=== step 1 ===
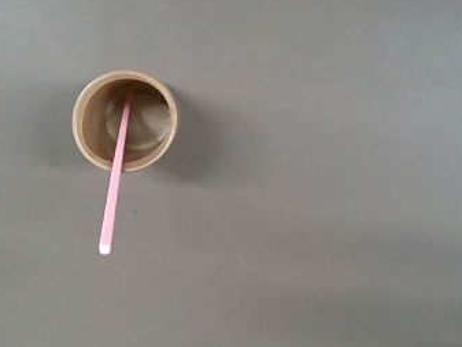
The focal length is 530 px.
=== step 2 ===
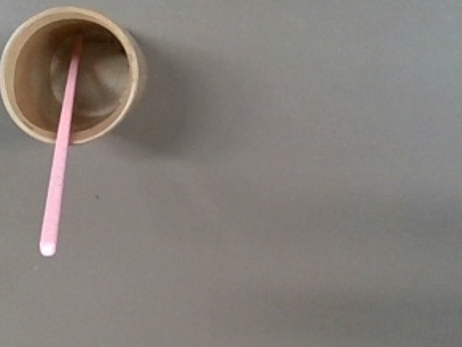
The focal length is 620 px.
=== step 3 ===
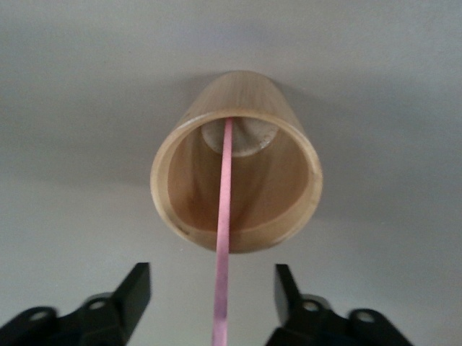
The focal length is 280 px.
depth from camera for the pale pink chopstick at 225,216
0.159 m
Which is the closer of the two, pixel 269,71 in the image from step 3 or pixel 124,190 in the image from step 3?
Pixel 269,71 in the image from step 3
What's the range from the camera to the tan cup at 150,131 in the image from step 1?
0.536 m
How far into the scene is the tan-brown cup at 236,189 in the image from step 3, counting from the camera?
0.205 m
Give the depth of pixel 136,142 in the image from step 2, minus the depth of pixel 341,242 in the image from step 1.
-0.077 m
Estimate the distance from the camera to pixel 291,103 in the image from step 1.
0.547 m
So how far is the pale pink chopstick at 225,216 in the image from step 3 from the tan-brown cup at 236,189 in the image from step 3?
0.048 m
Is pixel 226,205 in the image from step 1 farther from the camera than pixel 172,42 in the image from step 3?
Yes
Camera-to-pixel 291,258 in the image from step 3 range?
0.323 m
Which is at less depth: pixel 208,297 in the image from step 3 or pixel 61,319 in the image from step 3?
Pixel 61,319 in the image from step 3
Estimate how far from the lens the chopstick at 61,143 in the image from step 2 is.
0.351 m
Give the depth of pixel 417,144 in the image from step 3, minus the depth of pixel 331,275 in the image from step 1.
-0.321 m
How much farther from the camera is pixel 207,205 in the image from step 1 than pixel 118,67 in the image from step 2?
0.086 m
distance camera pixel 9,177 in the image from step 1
0.540 m
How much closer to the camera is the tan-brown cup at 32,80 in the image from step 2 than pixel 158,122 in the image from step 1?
0.124 m
